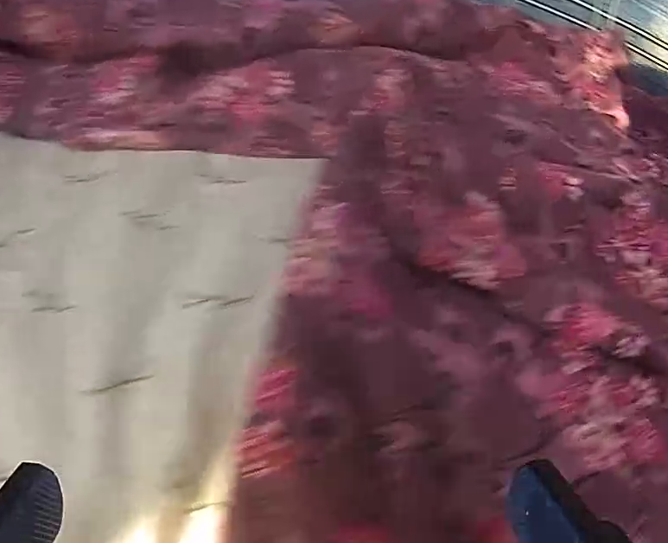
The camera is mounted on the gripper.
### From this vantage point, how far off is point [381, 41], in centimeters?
Approximately 29.5 cm.

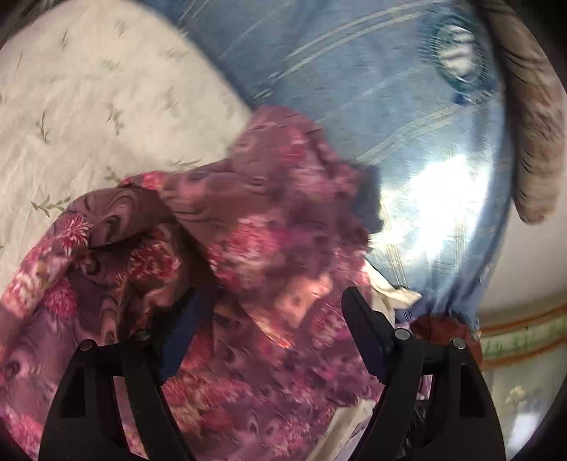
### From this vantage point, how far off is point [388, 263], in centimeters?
Approximately 35.3 cm.

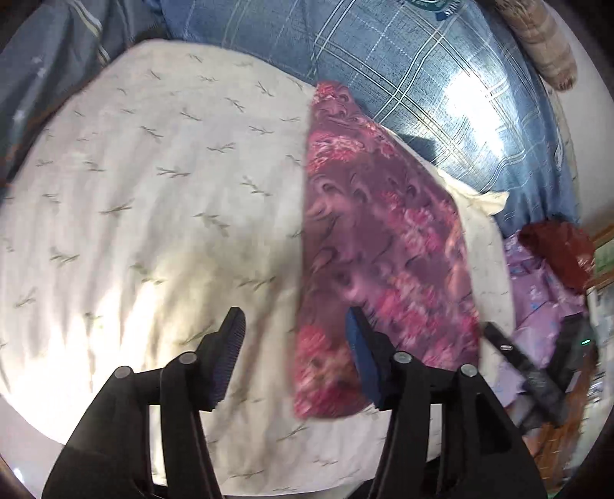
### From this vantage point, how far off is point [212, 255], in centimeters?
Approximately 15.8 cm.

